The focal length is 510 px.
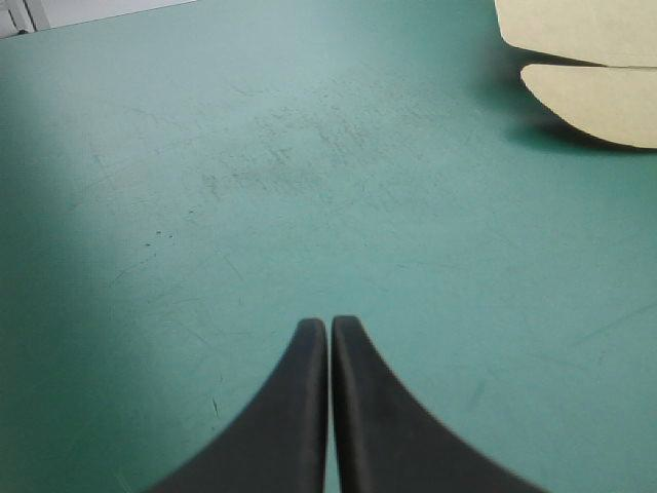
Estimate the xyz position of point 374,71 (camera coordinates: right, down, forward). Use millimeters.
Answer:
(55, -164, 557)

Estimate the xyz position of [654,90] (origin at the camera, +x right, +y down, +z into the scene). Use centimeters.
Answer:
(29.2, -11.6, 45.4)

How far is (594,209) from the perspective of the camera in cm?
39.4

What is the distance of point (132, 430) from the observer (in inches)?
10.65

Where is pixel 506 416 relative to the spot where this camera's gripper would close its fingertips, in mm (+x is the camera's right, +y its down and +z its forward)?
(96, 73, 155)

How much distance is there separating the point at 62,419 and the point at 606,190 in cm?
41.1

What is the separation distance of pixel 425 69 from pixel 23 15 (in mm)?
508

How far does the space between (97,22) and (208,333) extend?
51.9cm

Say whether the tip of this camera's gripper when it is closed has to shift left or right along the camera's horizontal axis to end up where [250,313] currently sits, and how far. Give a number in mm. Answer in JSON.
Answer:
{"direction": "left", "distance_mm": 48}

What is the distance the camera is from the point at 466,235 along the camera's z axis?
374 millimetres

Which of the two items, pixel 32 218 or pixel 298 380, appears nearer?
pixel 298 380

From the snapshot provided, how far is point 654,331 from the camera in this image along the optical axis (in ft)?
1.031

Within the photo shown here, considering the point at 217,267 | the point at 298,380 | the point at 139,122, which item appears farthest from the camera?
the point at 139,122

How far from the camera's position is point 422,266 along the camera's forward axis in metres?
0.352

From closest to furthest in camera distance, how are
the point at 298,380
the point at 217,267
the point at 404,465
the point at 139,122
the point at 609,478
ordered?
the point at 404,465 → the point at 298,380 → the point at 609,478 → the point at 217,267 → the point at 139,122

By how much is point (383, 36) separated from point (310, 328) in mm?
573

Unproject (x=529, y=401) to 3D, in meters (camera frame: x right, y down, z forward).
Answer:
(0.112, 0.099, 0.281)

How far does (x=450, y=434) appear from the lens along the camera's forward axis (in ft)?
0.234

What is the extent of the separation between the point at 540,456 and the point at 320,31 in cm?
52.7

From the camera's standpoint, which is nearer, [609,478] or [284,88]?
[609,478]

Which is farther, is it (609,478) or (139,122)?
(139,122)

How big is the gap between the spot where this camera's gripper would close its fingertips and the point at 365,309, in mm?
209

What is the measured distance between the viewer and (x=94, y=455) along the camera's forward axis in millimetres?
262

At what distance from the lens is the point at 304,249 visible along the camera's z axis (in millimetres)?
365

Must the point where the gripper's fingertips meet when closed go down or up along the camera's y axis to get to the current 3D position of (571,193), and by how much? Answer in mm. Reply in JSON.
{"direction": "up", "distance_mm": 54}

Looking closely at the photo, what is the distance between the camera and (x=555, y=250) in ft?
1.191
